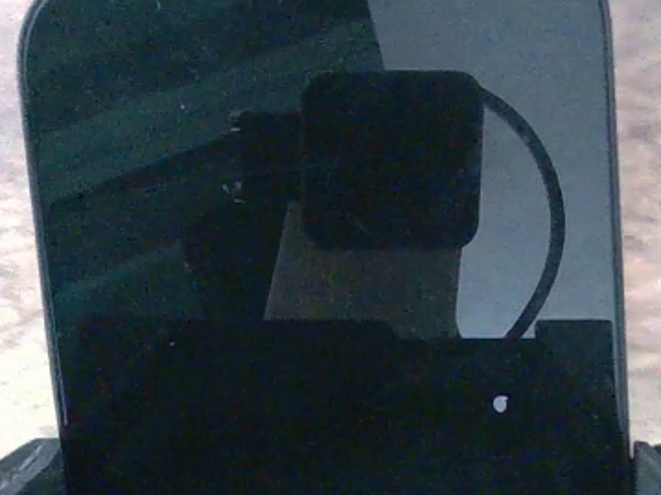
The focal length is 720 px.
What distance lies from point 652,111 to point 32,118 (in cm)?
12.3

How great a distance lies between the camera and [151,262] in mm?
89

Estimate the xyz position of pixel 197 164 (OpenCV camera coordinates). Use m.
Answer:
(-0.016, -0.010, 0.087)

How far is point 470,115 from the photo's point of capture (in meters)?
0.085

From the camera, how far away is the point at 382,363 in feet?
0.288

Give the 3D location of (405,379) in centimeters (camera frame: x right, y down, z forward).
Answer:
(0.9, 1.6, 8.8)

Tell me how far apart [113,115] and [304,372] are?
0.039 m

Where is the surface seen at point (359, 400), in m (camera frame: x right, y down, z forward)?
(0.004, 0.019, 0.088)

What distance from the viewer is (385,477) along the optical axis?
0.290 ft

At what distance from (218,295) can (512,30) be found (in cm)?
4.7

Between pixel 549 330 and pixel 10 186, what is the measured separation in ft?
0.572

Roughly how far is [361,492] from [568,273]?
0.037 metres

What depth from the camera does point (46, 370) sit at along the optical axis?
0.206 metres

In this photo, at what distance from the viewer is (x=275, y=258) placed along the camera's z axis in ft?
0.287

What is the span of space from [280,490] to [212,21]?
5.8 cm

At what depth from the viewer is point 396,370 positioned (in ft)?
0.288

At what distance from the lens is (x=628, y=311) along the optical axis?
0.501ft

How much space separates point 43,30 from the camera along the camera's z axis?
0.086 meters
